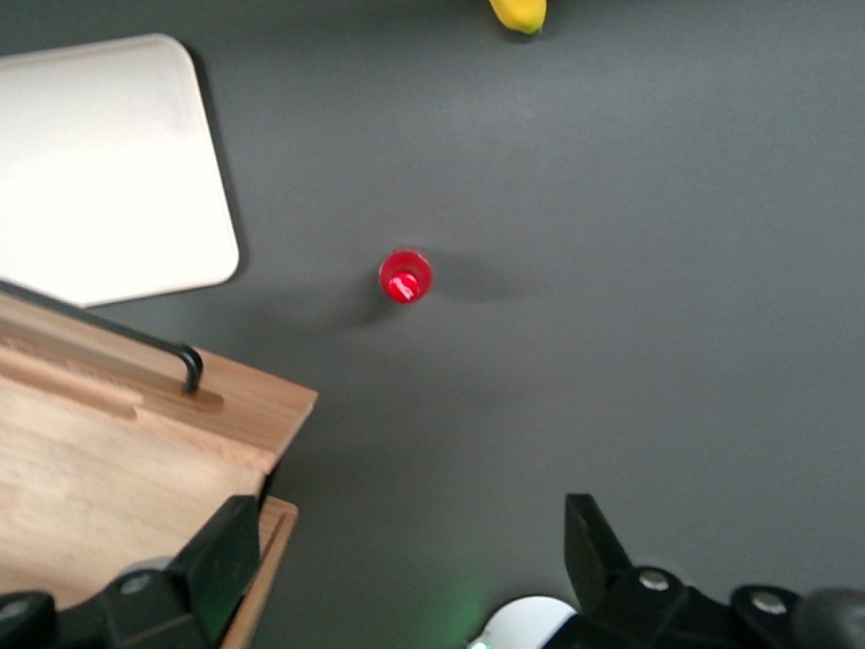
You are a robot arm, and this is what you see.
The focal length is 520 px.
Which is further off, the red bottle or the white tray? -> Farther: the white tray
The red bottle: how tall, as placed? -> I'd say 183 millimeters.
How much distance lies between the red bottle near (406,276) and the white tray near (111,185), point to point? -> I get 390 millimeters.
